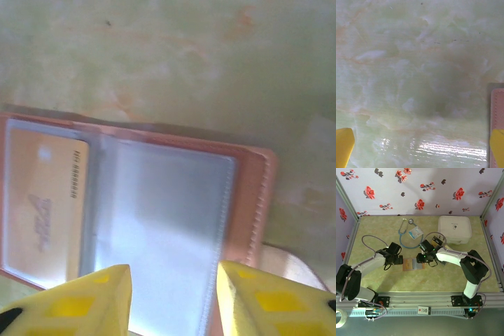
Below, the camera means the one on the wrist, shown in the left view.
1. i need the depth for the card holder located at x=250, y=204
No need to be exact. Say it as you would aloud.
twelve centimetres
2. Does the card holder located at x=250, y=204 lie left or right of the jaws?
right
